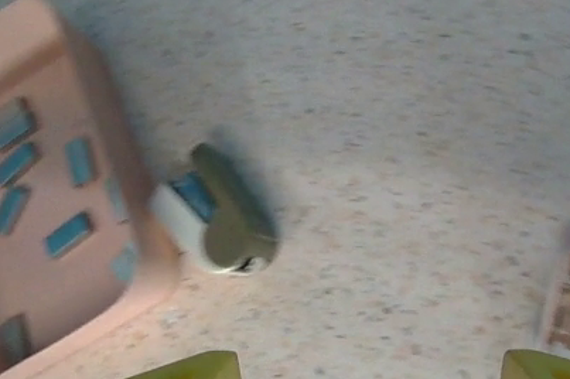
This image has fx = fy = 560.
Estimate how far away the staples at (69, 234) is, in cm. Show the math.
True size ≈ 2.9 cm
Opposite edges: (46, 251), (90, 219)
Size in the image = sqrt((90 - 46)^2 + (251 - 219)^2) = 54 px
Depth = focal length * true size / size in the image = 560 * 2.9 / 54 = 30.1 cm
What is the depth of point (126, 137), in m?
0.292
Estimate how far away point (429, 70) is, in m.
0.270
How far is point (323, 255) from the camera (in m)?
0.260
